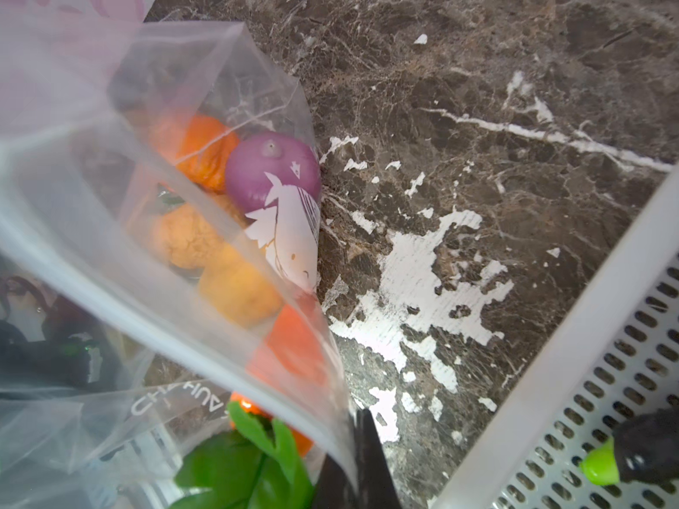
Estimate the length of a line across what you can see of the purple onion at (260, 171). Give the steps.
Real span ≈ 7.1 cm
Edge pixels: (225, 177), (318, 163)
Span in pixels = √((318 - 225)² + (177 - 163)²) = 94 px
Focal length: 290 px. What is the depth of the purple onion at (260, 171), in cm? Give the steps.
Distance from the camera = focal length · real span / span in pixels = 290 · 7.1 / 94 = 21.9 cm
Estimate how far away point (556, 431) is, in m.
0.180
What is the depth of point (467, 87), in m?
0.225
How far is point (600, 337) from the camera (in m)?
0.096
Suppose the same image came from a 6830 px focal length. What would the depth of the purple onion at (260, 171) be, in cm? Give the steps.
Distance from the camera = focal length · real span / span in pixels = 6830 · 7.1 / 94 = 515.9 cm
